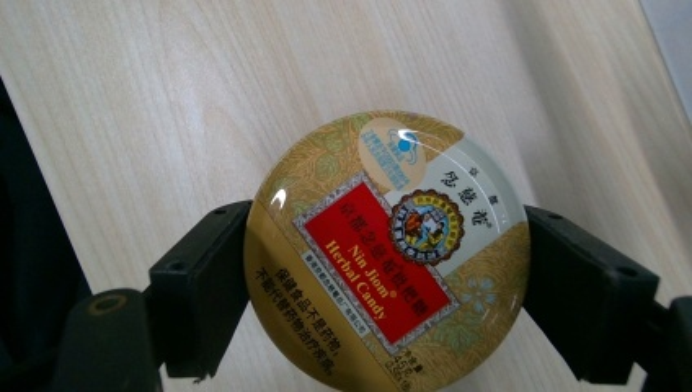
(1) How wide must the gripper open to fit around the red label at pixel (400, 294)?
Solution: 1.2 centimeters
